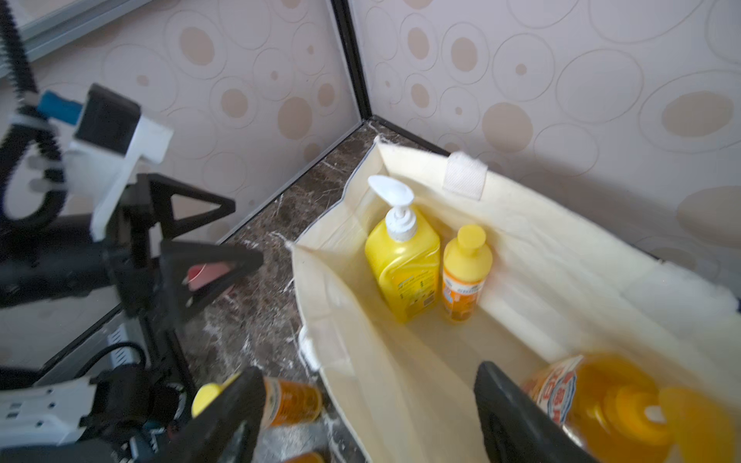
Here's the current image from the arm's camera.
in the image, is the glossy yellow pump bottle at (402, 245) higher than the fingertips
yes
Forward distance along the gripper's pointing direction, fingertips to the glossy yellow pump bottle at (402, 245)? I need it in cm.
19.8
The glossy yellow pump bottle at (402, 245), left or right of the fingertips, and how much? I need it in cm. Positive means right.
3.7
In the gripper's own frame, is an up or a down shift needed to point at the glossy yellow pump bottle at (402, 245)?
down
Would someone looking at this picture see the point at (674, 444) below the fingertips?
yes
